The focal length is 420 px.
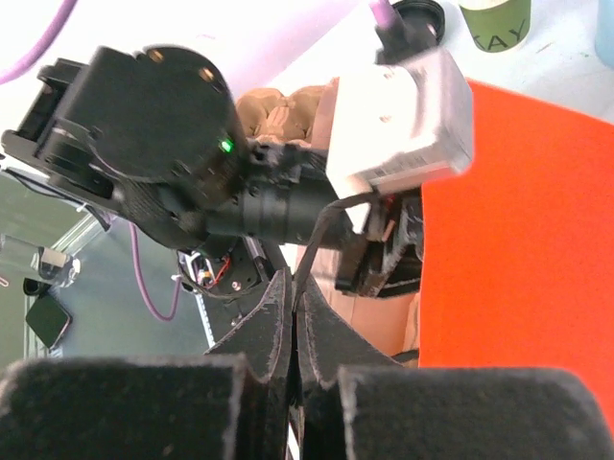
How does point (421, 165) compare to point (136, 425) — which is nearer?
point (136, 425)

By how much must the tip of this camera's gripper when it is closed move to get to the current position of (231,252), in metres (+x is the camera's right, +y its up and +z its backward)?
(-0.114, -0.018, -0.498)

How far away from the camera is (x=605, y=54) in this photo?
0.464 m

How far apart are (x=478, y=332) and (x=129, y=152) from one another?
8.17 inches

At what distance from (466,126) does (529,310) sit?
0.165 m

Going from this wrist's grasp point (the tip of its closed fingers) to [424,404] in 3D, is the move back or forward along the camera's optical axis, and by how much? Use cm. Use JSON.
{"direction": "back", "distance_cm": 11.8}

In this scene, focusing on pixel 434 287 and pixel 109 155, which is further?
pixel 434 287

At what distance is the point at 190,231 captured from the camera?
0.724 feet

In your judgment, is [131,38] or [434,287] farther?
[131,38]

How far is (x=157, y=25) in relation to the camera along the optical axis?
676 millimetres

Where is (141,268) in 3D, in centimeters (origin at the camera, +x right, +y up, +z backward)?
(-30.6, -7.2, -75.8)

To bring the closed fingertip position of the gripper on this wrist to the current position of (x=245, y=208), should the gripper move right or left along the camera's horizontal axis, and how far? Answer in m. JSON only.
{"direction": "left", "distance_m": 0.028}

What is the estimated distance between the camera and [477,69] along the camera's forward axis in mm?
555

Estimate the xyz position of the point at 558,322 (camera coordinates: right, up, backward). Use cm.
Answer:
(16.4, -6.0, -27.1)

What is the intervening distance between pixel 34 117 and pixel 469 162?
227 millimetres

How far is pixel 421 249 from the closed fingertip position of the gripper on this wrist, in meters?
0.072

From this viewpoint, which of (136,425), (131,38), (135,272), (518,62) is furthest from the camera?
(135,272)

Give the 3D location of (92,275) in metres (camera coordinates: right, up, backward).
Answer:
(-0.437, -0.093, -0.829)

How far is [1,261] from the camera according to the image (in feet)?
2.428

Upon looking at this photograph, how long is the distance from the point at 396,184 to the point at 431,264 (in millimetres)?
80

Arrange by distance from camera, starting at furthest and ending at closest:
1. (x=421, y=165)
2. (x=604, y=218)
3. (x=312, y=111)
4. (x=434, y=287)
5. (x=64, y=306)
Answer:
(x=64, y=306) > (x=312, y=111) > (x=604, y=218) > (x=434, y=287) > (x=421, y=165)

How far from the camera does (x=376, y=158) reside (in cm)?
14.6

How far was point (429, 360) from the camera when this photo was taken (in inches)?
8.73

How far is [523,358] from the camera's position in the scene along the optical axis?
0.836ft

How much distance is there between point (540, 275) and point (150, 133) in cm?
24.4

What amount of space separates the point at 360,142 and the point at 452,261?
0.112m

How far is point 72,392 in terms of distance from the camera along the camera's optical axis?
0.032 metres
